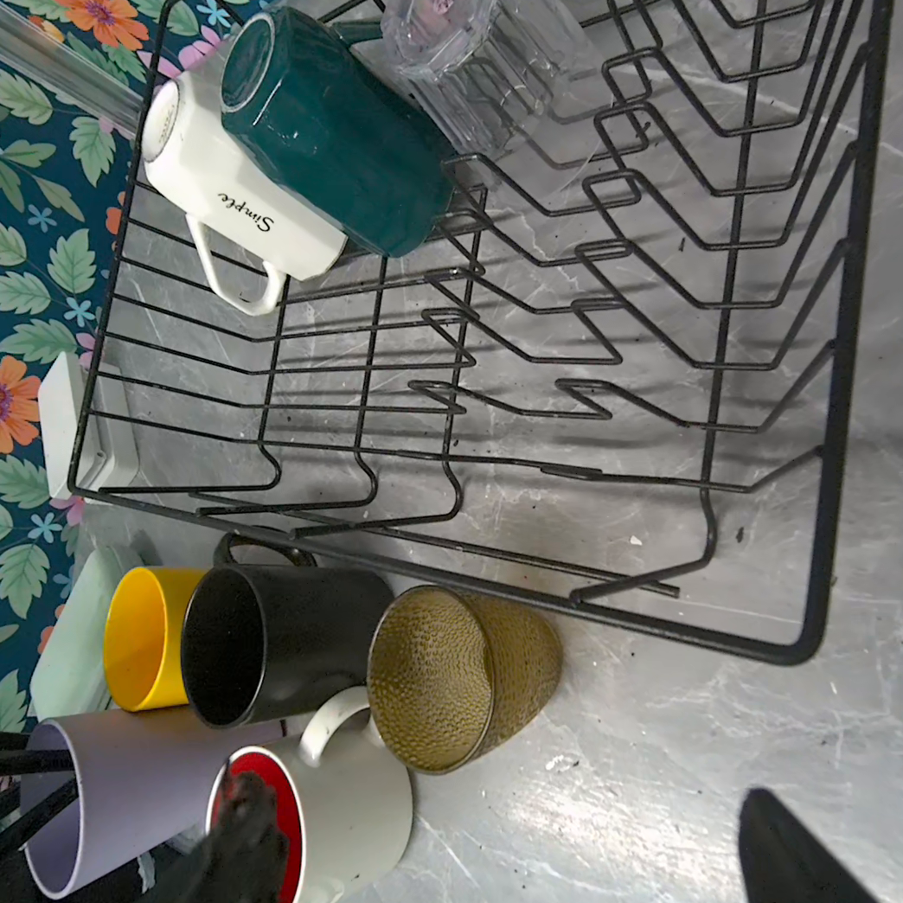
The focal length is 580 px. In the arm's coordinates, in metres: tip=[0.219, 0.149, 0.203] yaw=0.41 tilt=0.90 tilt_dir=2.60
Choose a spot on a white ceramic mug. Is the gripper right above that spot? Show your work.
White ceramic mug: pixel (201, 170)
Going straight down, the gripper lands at: (762, 698)
Error right in the picture ≈ -0.246 m
Error up in the picture ≈ 0.267 m
Picture right, in the arm's axes = (cos(yaw), sin(yaw)) = (cos(0.41), sin(0.41)) = (0.917, 0.399)
Picture up, in the arm's axes = (-sin(yaw), cos(yaw)) = (-0.399, 0.917)
Move = error right × picture right + error up × picture up = -0.246 × (0.917, 0.399) + 0.267 × (-0.399, 0.917) = (-0.332, 0.147) m
New position = tip + move = (0.219, 0.149) + (-0.332, 0.147) = (-0.113, 0.296) m
Distance to move = √((-0.332)² + 0.147²) = 0.363 m
Lined up (within 0.02 m)? 0.363 ≥ 0.02, so no
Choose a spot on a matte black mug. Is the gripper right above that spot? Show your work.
Matte black mug: pixel (282, 624)
Going straight down, the gripper lands at: (762, 698)
Error right in the picture ≈ -0.204 m
Error up in the picture ≈ 0.029 m
Picture right, in the arm's axes = (cos(yaw), sin(yaw)) = (cos(0.41), sin(0.41)) = (0.917, 0.399)
Picture up, in the arm's axes = (-sin(yaw), cos(yaw)) = (-0.399, 0.917)
Move = error right × picture right + error up × picture up = -0.204 × (0.917, 0.399) + 0.029 × (-0.399, 0.917) = (-0.199, -0.055) m
New position = tip + move = (0.219, 0.149) + (-0.199, -0.055) = (0.020, 0.094) m
Distance to move = √((-0.199)² + (-0.055)²) = 0.206 m
Lined up (within 0.02 m)? 0.206 ≥ 0.02, so no
